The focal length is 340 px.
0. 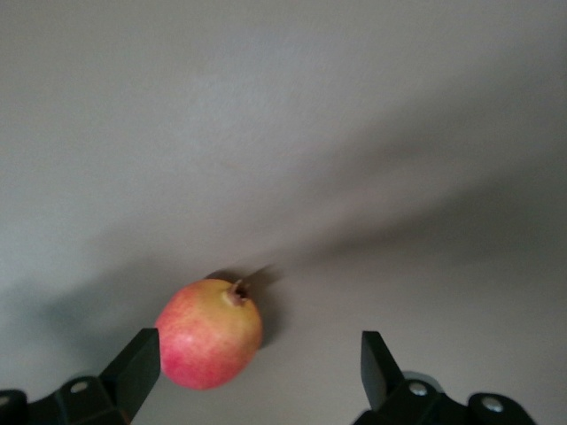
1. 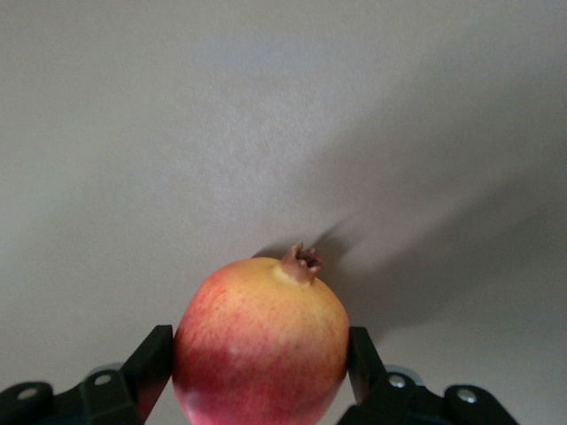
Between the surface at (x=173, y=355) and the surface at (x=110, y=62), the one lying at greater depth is the surface at (x=110, y=62).
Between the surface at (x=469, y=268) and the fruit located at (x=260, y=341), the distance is 0.11m.
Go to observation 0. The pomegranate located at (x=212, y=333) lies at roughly 0.23m from the camera.
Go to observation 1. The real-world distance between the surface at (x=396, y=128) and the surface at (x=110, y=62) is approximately 0.15m.
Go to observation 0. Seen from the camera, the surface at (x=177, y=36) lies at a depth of 0.24m.
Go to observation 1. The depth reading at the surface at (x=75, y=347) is 0.22m.
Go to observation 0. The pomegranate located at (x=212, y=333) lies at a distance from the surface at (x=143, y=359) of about 0.10m.
